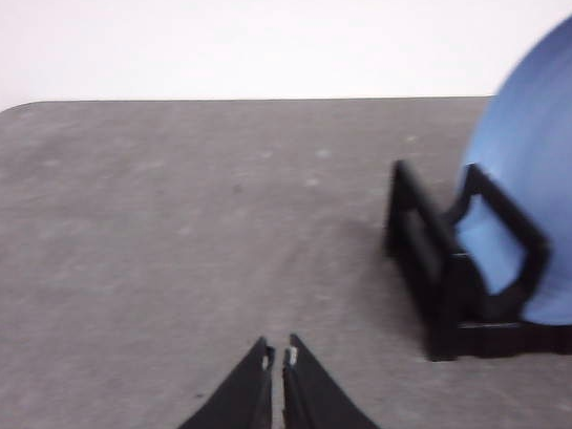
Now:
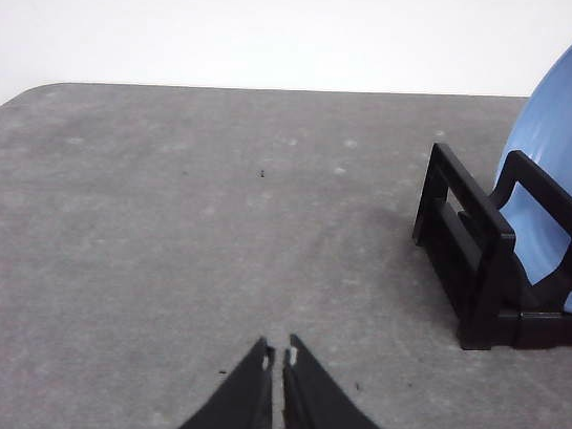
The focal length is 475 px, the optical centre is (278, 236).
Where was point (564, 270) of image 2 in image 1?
[521, 279]
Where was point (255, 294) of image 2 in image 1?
[231, 314]
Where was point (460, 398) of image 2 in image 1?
[425, 408]
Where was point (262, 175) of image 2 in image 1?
[237, 191]
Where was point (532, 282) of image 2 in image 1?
[493, 291]
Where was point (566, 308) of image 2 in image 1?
[523, 318]
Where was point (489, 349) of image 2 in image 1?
[455, 360]
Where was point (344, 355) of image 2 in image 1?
hidden
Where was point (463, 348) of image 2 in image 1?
[430, 360]
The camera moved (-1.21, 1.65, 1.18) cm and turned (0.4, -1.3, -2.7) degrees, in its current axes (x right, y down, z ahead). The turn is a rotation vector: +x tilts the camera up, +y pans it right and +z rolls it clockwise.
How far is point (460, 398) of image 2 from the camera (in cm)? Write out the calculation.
In image 1: (425, 408)
Lens distortion: small
Corrected for the turn = (425, 408) rotated by (-0.4, 1.3, 2.7) degrees = (429, 420)
Parallax in x = 429 − 460 = -31 px
Pixels from centre = 429 − 278 = 151 px
Depth = (focal length × move right − pixels from centre × move ahead) ÷ parallax = (475 × (-1.21) − 151 × 1.18) ÷ (-31) = (-574.75 − 178.18) ÷ (-31) = -752.93 ÷ (-31) = 24.3 cm
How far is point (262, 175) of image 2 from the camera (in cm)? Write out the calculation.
In image 1: (237, 191)
Lens distortion: small
Corrected for the turn = (237, 191) rotated by (-0.4, 1.3, 2.7) degrees = (250, 193)
Parallax in y = 193 − 175 = 18 px
Pixels from centre = 193 − 236 = -43 px
Depth = (focal length × move down − pixels from centre × move ahead) ÷ parallax = (475 × 1.65 − (-43) × 1.18) ÷ 18 = (783.75 − (-50.74)) ÷ 18 = 834.49 ÷ 18 = 46.4 cm
